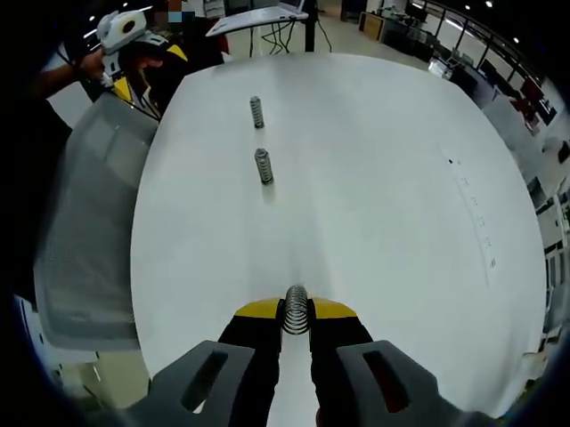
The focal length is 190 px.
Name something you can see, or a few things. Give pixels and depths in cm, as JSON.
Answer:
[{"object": "spring", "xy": [297, 310], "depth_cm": 10.8}]

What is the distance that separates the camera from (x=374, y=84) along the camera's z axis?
0.352 m

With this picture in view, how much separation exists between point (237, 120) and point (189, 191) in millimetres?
152

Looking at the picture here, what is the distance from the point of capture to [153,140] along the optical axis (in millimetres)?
287

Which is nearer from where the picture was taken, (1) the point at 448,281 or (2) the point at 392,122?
(1) the point at 448,281

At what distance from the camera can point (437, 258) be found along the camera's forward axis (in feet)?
0.657

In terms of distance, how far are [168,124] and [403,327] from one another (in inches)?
21.04

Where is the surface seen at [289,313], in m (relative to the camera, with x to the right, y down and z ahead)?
(-0.002, 0.059, 0.105)

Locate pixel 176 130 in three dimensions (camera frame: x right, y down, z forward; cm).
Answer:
(-22.8, -17.2, 29.2)

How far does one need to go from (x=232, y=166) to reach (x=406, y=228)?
10.02 inches

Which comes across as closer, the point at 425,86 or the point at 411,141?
the point at 411,141

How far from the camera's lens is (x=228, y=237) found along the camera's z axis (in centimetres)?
21.5

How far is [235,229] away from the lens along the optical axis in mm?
218

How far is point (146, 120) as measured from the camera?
0.282 meters

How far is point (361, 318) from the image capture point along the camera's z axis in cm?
17.9

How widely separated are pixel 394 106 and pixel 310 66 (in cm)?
24.4

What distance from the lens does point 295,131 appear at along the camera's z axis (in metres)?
0.277

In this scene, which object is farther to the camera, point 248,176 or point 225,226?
point 248,176
